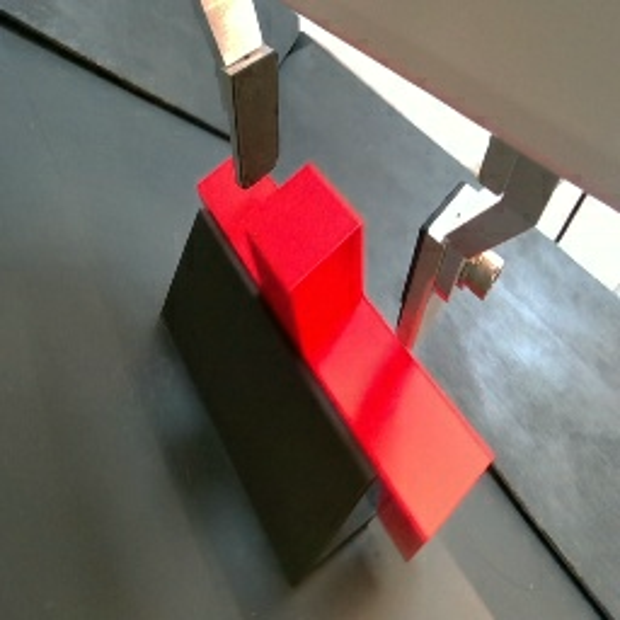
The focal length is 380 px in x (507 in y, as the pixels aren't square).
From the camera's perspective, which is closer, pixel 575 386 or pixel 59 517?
pixel 59 517

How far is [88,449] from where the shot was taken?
0.129 meters

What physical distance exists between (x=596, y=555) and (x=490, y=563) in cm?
11.4

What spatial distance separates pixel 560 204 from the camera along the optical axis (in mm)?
585

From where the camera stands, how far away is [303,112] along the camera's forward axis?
0.529 m

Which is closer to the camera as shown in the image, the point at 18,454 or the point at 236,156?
the point at 18,454

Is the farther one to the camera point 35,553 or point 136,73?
point 136,73

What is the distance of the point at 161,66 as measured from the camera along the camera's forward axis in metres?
0.421

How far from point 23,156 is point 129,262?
0.262 ft

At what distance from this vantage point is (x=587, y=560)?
0.276 m

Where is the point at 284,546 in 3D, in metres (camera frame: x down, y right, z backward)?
(0.066, -0.007, -0.143)

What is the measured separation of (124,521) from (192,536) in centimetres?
2.3

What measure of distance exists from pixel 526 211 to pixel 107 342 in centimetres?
16.0

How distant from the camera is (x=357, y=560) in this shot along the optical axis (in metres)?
0.168

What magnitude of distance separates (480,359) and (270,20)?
1.539ft

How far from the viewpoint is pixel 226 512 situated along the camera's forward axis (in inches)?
5.71

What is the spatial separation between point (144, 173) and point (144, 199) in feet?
0.124

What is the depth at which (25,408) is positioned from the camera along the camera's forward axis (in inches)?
4.93

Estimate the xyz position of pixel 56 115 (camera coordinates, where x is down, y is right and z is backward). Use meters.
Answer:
(-0.107, -0.178, -0.272)

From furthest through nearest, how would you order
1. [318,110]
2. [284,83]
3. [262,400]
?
1. [284,83]
2. [318,110]
3. [262,400]

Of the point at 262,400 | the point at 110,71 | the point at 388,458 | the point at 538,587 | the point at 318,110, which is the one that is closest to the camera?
the point at 388,458

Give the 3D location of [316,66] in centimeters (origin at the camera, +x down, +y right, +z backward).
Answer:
(-28.0, 2.0, -57.2)

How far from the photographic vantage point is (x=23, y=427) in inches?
4.76
